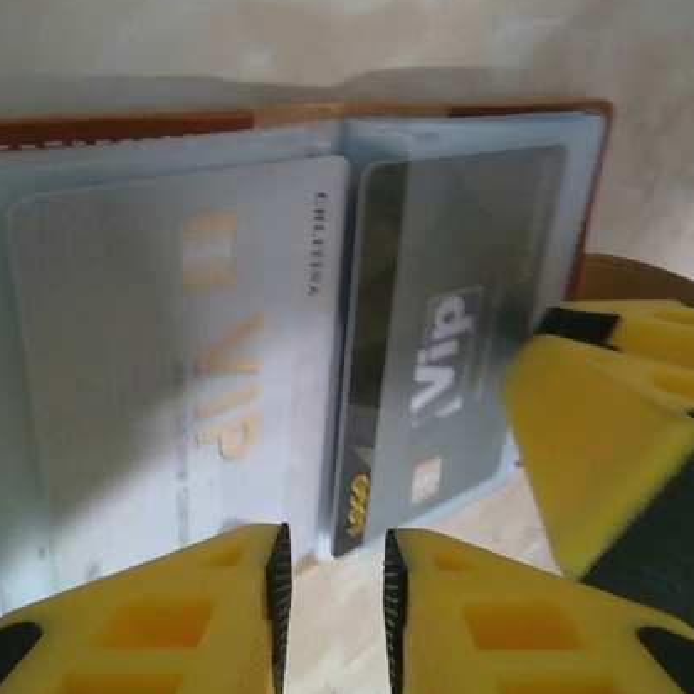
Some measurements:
To get the silver VIP card at column 168, row 345 out of the picture by the longest sideways route, do I slide it left or right?
A. left B. right
=> B
Starting your eye at the dark VIP card at column 454, row 294 in the image and moving it to the silver VIP card at column 168, row 345, does your gaze move right or left?
A. right B. left
=> B
The dark VIP card at column 454, row 294 gets reached by a sideways scan starting at the image centre if the scan goes which way, right or left?
A. left B. right
=> B
